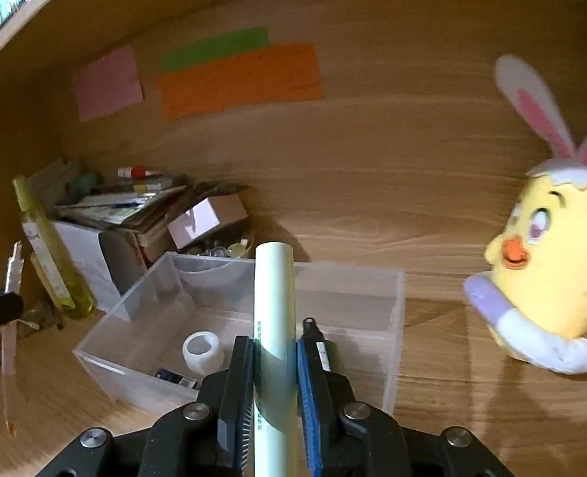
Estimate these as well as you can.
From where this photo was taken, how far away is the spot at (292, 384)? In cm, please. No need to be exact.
11 cm.

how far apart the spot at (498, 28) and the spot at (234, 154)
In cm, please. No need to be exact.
Straight line: 34 cm.

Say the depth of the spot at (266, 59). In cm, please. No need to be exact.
32 cm.

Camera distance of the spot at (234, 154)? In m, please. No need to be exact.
Roughly 0.40 m.

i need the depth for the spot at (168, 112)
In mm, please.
391 mm or so.

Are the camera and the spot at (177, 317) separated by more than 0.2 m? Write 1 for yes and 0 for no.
1

